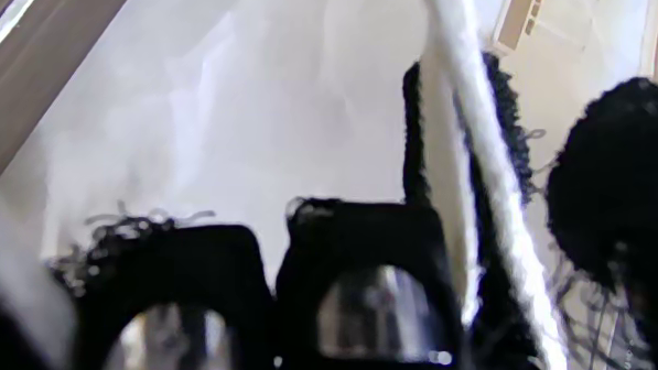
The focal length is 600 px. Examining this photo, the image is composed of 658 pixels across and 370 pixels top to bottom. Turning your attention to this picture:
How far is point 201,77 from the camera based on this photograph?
520mm

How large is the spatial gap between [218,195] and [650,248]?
453mm

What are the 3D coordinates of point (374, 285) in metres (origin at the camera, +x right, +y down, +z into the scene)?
(0.005, 0.011, 0.068)

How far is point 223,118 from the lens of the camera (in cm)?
51.8

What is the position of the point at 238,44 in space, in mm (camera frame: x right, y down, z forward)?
(-83, -127, 536)

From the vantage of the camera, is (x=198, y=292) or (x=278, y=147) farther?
(x=278, y=147)

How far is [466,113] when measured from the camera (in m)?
0.09

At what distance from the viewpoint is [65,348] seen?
65 millimetres

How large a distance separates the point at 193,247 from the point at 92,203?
0.43 meters

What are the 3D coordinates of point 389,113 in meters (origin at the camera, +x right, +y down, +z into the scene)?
(0.054, -0.066, 0.564)

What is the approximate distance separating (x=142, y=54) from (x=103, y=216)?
14.5cm

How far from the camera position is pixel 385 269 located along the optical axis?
0.227 ft

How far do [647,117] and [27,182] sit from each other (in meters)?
0.47

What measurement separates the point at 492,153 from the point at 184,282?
1.83 inches

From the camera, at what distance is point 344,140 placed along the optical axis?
0.55 meters

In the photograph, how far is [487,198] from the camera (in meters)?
0.09

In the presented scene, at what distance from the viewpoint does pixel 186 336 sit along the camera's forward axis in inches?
2.47

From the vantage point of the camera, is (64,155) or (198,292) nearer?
(198,292)

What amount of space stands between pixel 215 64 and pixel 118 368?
0.49 meters

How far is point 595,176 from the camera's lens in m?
0.08

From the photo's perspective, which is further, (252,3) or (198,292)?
(252,3)
